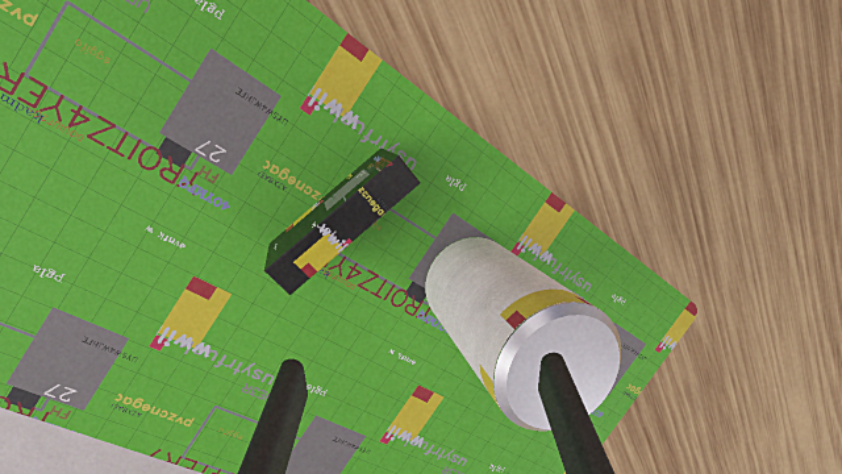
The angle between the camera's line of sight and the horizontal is 69°.
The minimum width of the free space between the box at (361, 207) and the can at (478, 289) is 5.9 cm.
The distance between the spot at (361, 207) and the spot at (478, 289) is 7.5 cm.
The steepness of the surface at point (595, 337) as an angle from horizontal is 0°.
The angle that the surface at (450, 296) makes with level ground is 90°.
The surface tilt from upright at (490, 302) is 0°.
